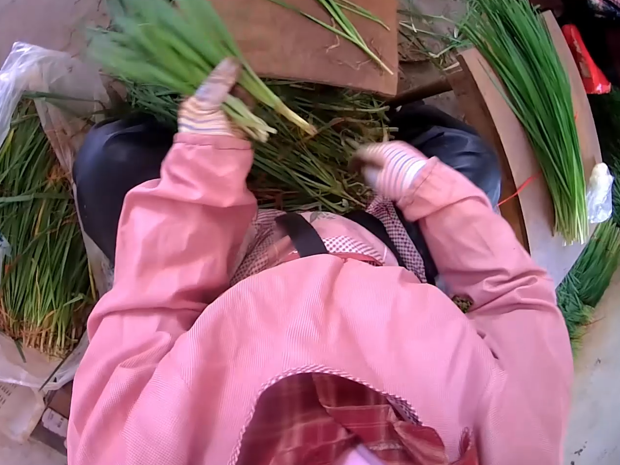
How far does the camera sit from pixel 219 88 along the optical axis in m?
0.246

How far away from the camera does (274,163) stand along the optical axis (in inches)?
19.70

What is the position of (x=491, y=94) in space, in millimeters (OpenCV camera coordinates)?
(313, -224, 394)

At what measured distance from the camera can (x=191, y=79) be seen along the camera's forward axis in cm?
25.2

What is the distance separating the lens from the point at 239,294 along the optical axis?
0.742ft

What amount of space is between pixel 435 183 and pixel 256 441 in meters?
0.298

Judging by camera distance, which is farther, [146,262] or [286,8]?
[286,8]

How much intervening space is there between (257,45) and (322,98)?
227 millimetres

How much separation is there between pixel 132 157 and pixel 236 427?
274mm

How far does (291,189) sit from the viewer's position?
1.745ft

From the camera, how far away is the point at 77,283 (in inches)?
17.02

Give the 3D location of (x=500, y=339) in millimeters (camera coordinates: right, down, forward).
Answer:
(175, 95, 218)

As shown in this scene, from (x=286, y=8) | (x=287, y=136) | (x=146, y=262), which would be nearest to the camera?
(x=146, y=262)

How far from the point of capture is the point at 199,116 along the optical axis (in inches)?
9.93

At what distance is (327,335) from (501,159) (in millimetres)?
465

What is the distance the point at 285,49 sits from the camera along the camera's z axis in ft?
1.170

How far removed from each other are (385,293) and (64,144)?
1.711 ft

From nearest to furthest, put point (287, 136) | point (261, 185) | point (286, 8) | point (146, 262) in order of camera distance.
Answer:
point (146, 262) < point (286, 8) < point (287, 136) < point (261, 185)

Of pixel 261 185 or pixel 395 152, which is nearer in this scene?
pixel 395 152

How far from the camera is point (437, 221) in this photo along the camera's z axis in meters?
0.325

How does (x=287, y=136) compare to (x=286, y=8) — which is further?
(x=287, y=136)

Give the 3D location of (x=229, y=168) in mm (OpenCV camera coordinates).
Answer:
(-77, -62, 276)

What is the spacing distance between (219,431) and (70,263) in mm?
466
